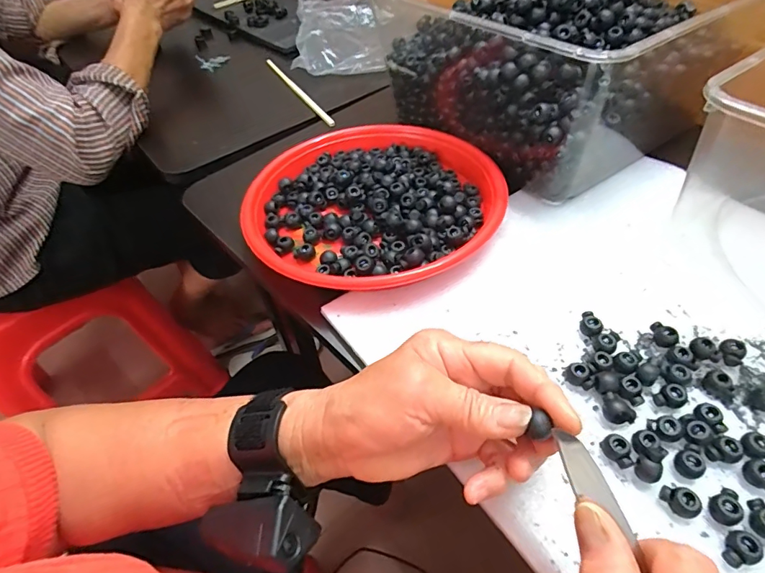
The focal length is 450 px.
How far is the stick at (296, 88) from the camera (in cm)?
63.1
